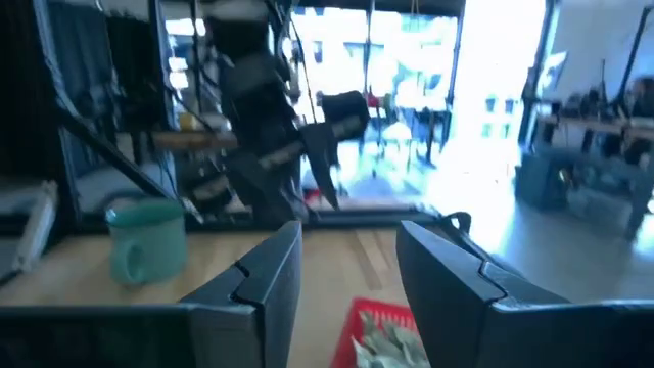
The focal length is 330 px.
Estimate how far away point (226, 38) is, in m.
0.300
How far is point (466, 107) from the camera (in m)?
4.058
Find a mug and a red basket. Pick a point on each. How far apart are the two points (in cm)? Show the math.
Mug: pixel (146, 224), depth ≈ 47.0 cm
Red basket: pixel (386, 312), depth ≈ 36.8 cm
Difference in the image plane ≈ 33.3 cm
Depth difference = 47.0 - 36.8 = 10.2 cm
Total distance = √(difference in the image plane² + depth difference²) = √(33.3² + 10.2²) = 34.8 cm
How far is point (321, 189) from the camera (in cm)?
28.2
